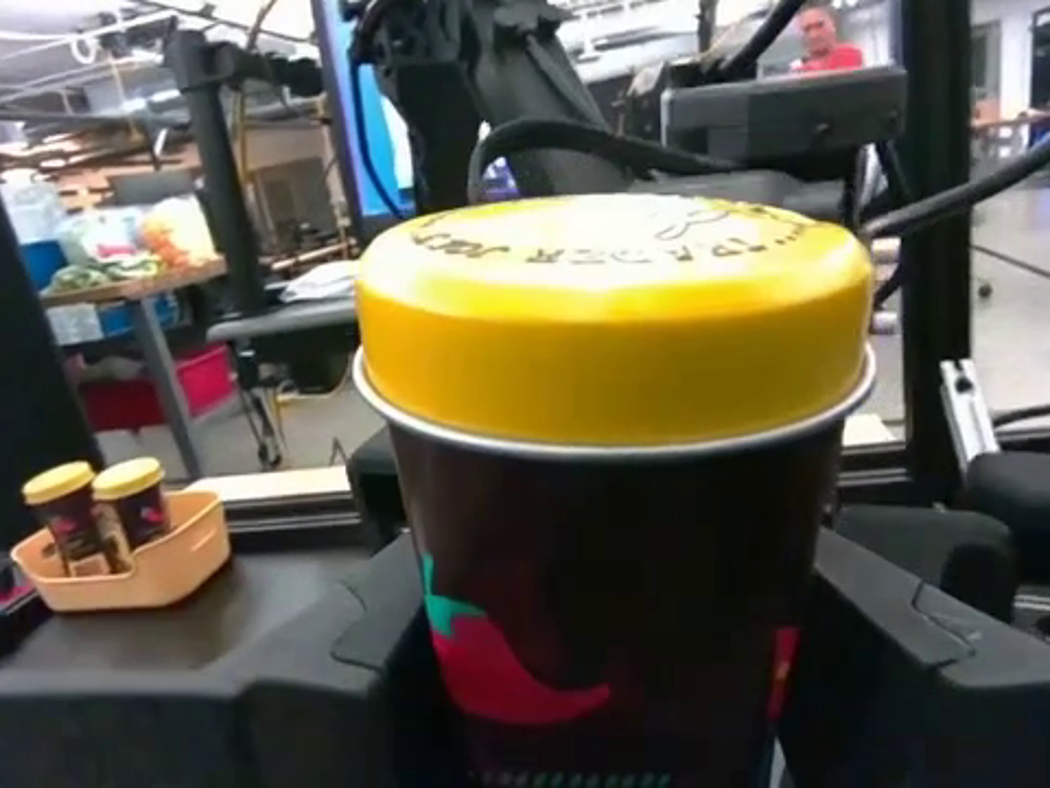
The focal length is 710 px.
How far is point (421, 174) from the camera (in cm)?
44.4
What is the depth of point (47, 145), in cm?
440.3
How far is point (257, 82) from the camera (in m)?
1.016
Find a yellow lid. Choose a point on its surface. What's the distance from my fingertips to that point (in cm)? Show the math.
Where the fingertips would meet: at (610, 525), depth: about 11.0 cm
Yellow lid: at (598, 320), depth: about 5.2 cm
Forward = object depth - fingertip depth = 5.2 - 11.0 = -5.8 cm
Right of the fingertips: about -0.6 cm
Down from the fingertips: about -2.5 cm
Straight-line distance = sqrt(forward^2 + right^2 + down^2) = sqrt((-5.8)^2 + (-0.6)^2 + (-2.5)^2) = 6.3 cm
